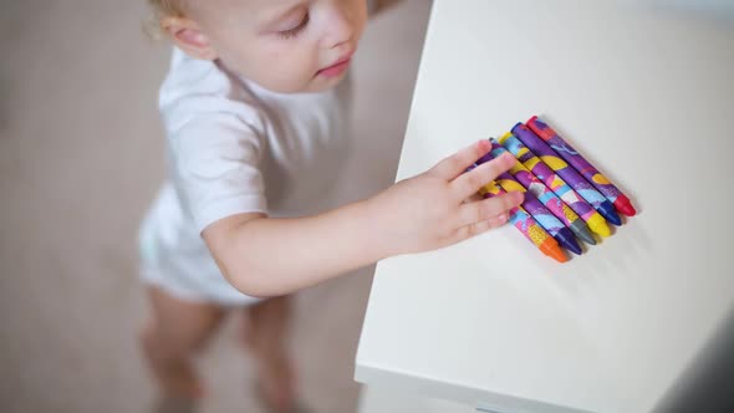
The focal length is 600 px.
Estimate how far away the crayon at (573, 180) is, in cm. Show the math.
Edge pixels: (515, 125), (622, 223)
Actual span ≈ 11.1 cm
Span in the image = √((622 − 515)² + (223 − 125)²) = 145 px
Depth = focal length × actual span ÷ span in the image = 600 × 11.1 ÷ 145 = 45.9 cm
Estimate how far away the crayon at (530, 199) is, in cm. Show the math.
Edge pixels: (487, 154), (581, 249)
Actual span ≈ 9.9 cm
Span in the image = √((581 − 487)² + (249 − 154)²) = 134 px
Depth = focal length × actual span ÷ span in the image = 600 × 9.9 ÷ 134 = 44.3 cm
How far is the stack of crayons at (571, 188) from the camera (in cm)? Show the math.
Edge pixels: (504, 133), (613, 233)
Actual span ≈ 11.1 cm
Span in the image = √((613 − 504)² + (233 − 133)²) = 148 px
Depth = focal length × actual span ÷ span in the image = 600 × 11.1 ÷ 148 = 45.0 cm
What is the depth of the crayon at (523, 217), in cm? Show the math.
Edge pixels: (485, 185), (565, 262)
Actual span ≈ 8.0 cm
Span in the image = √((565 − 485)² + (262 − 185)²) = 111 px
Depth = focal length × actual span ÷ span in the image = 600 × 8.0 ÷ 111 = 43.2 cm
